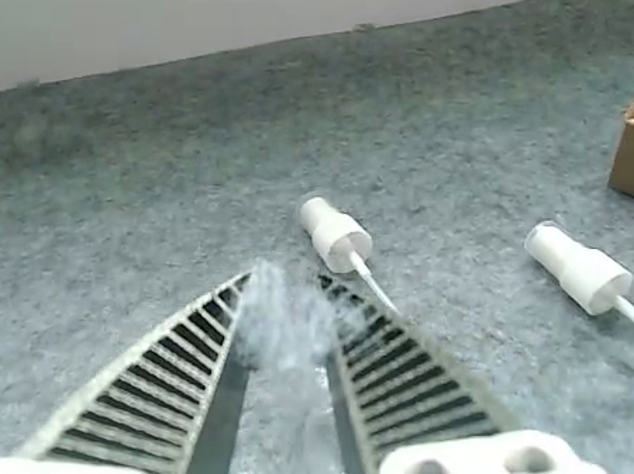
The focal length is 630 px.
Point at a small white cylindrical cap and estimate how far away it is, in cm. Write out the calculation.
Position in the image: (591, 277)
Endpoints: (536, 225), (616, 299)
Size in the image = √((616 − 536)² + (299 − 225)²) = 109 px
Actual size ≈ 4.4 cm
Distance = focal length × actual size / size in the image = 630 × 4.4 / 109 = 25.4 cm
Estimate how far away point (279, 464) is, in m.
0.204
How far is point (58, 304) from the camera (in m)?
0.281
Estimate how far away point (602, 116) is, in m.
0.381
